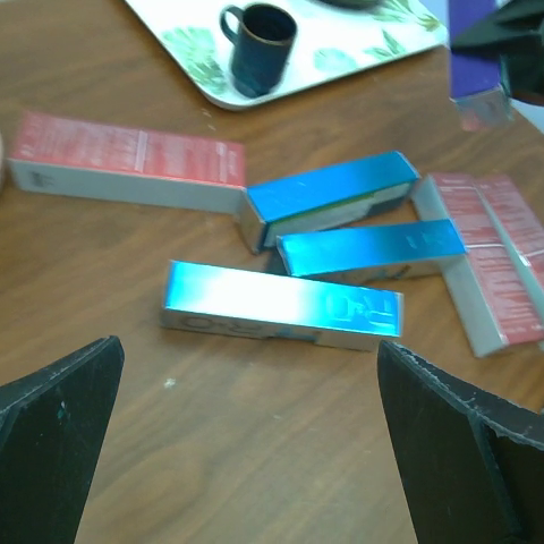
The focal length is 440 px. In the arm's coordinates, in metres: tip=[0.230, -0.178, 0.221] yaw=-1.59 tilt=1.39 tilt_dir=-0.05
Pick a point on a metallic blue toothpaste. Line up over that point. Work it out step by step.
Metallic blue toothpaste: at (209, 299)
Where the gripper would land: (200, 452)
Offset right in the picture ~ -0.006 m, ignoring height (the point only appears right of the landing spot because of the viewpoint)
Offset up in the picture ~ 0.099 m
Picture right, in the arm's axes = (cos(yaw), sin(yaw)) = (cos(-1.59), sin(-1.59)) = (-0.019, -1.000)
Picture up, in the arm's axes = (-sin(yaw), cos(yaw)) = (1.000, -0.019)
Move = offset right * picture right + offset up * picture up = -0.006 * (-0.019, -1.000) + 0.099 * (1.000, -0.019) = (0.099, 0.004) m
New position = tip + move = (0.230, -0.178) + (0.099, 0.004) = (0.329, -0.174) m
Length of the move = sqrt(0.099**2 + 0.004**2) = 0.099 m
Lined up before moving (within 0.02 m)? 0.099 >= 0.02, so no
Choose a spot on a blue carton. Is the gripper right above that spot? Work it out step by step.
Blue carton: at (337, 195)
Where the gripper would land: (200, 452)
Offset right in the picture ~ 0.105 m
Offset up in the picture ~ 0.222 m
Picture right, in the arm's axes = (cos(yaw), sin(yaw)) = (cos(-1.59), sin(-1.59)) = (-0.019, -1.000)
Picture up, in the arm's axes = (-sin(yaw), cos(yaw)) = (1.000, -0.019)
Move = offset right * picture right + offset up * picture up = 0.105 * (-0.019, -1.000) + 0.222 * (1.000, -0.019) = (0.220, -0.109) m
New position = tip + move = (0.230, -0.178) + (0.220, -0.109) = (0.450, -0.287) m
Length of the move = sqrt(0.220**2 + (-0.109)**2) = 0.246 m
Lined up (within 0.02 m)? 0.246 >= 0.02, so no
